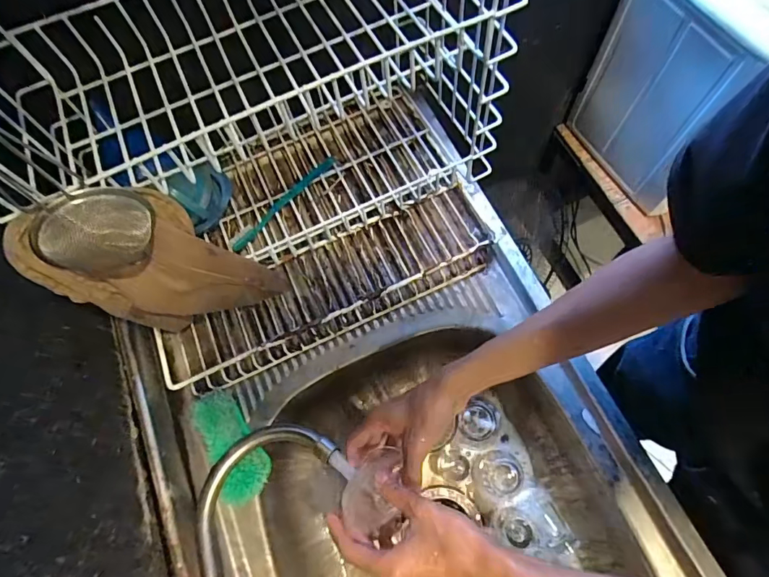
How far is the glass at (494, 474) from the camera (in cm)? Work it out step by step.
Edges: (472, 474), (523, 474)
Physical span ≈ 6.9 cm
Apparent span = 523 - 472 = 51 px
Focal length ≈ 450 px
Distance = focal length * physical span / apparent span = 450 * 6.9 / 51 = 60.9 cm
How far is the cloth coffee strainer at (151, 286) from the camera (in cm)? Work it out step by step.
Edges: (21, 214), (261, 300)
Physical span ≈ 26.5 cm
Apparent span = sqrt((261 - 21)^2 + (300 - 214)^2) = 255 px
Distance = focal length * physical span / apparent span = 450 * 26.5 / 255 = 46.8 cm
